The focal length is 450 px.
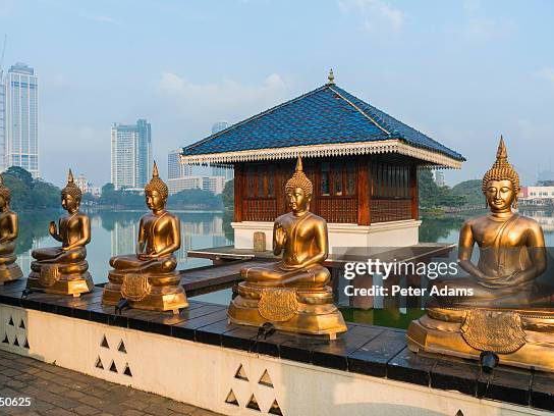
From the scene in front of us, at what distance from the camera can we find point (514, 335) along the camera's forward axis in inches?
139

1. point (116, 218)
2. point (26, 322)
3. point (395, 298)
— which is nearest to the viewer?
point (26, 322)

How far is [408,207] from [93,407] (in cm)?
1271

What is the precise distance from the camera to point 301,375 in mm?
4262

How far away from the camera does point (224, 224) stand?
48.3 metres

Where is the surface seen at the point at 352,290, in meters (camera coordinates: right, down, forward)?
(1.69, 1.82, 10.02)

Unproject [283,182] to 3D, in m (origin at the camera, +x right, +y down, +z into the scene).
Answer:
(0.20, -0.78, 13.47)

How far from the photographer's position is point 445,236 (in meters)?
26.1

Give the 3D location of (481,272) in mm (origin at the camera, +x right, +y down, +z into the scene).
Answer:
(1784, 565, 3938)

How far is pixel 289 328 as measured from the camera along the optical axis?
459cm

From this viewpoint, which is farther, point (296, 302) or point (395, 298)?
point (395, 298)

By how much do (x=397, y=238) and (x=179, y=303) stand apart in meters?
9.85

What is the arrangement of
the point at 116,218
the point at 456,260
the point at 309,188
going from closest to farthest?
1. the point at 456,260
2. the point at 309,188
3. the point at 116,218

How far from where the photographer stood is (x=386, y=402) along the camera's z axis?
3.84 metres

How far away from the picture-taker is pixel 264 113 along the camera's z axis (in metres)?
15.3

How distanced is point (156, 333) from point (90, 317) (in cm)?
112

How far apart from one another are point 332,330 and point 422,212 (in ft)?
148

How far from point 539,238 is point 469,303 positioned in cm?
79

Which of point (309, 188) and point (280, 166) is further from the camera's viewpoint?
point (280, 166)

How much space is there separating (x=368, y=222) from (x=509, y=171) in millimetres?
8098

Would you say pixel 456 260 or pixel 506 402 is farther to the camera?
pixel 456 260

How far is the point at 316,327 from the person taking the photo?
444 cm

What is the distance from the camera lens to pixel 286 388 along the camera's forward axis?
172 inches
